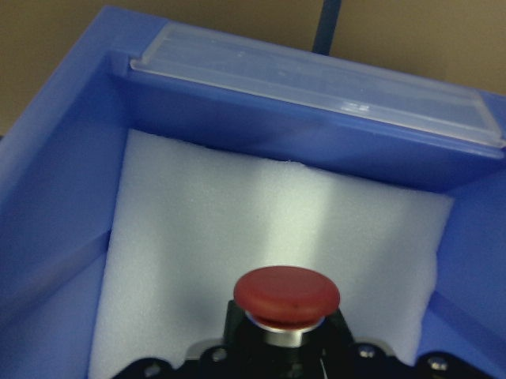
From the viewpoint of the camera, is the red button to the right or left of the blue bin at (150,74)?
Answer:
right
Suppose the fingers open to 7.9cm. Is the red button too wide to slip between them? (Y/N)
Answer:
N
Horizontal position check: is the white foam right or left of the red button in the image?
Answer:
left
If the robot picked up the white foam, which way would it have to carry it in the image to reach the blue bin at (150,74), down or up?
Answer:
up
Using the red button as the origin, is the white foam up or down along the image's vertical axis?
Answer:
up
